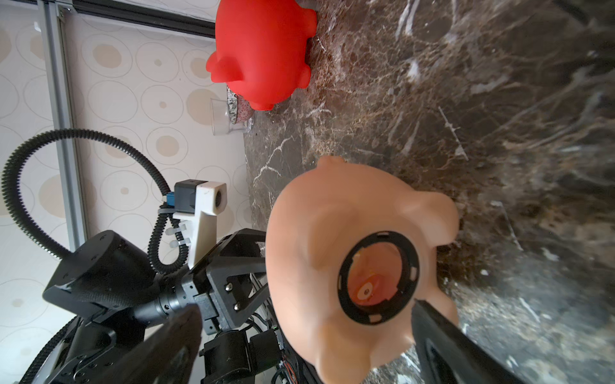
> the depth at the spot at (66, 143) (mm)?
roughly 528 millimeters
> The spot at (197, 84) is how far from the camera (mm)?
roughly 668 millimeters
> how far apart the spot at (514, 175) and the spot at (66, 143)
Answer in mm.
roughly 817 millimeters
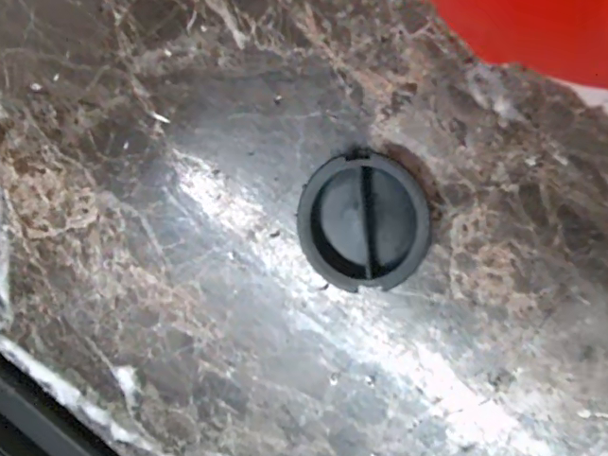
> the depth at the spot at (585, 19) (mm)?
roughly 74 millimeters
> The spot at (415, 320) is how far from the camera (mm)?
roughly 177 millimeters
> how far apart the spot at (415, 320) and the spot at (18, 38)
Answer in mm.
roughly 133 millimeters
